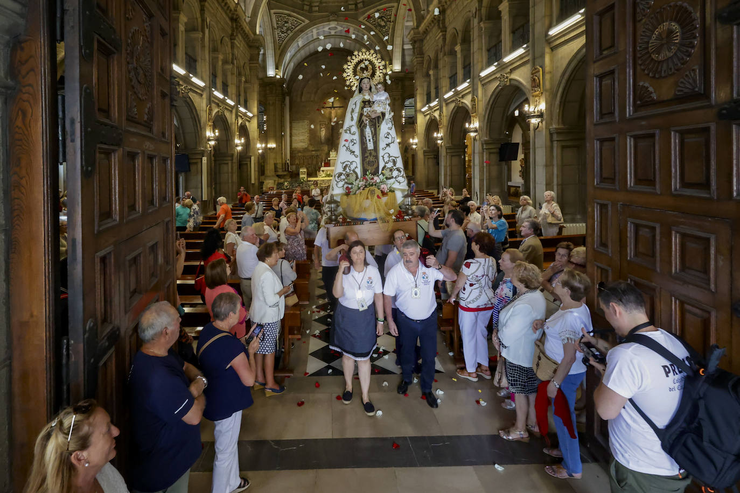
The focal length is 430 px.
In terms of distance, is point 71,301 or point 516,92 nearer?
point 71,301

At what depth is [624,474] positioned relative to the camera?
2176mm

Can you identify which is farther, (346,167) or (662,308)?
(346,167)

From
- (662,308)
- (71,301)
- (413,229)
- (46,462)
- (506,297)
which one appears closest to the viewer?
(46,462)

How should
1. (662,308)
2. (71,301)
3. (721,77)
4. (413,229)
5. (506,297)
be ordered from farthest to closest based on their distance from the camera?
(413,229) > (506,297) > (662,308) > (721,77) > (71,301)

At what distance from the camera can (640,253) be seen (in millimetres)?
2756

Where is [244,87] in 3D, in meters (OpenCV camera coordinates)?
(-6.59, -8.34, 22.64)

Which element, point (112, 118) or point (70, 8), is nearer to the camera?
point (70, 8)

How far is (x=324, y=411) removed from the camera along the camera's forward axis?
13.3ft

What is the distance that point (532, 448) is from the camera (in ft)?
11.2

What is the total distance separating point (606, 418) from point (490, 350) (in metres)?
3.63

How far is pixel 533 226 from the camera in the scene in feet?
17.0

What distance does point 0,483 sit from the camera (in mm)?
1690

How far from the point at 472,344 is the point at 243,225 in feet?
15.7

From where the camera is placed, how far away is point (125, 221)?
228 centimetres

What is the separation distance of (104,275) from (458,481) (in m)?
2.63

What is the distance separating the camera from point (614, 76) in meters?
2.91

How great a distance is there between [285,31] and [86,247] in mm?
30883

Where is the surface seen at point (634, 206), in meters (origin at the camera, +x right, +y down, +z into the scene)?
(1.69, -0.26, 2.77)

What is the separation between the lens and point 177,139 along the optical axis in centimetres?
1752

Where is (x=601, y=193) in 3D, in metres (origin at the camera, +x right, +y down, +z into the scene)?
(1.68, -0.38, 3.12)

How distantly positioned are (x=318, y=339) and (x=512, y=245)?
4146 millimetres

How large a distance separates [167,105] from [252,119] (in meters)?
21.5
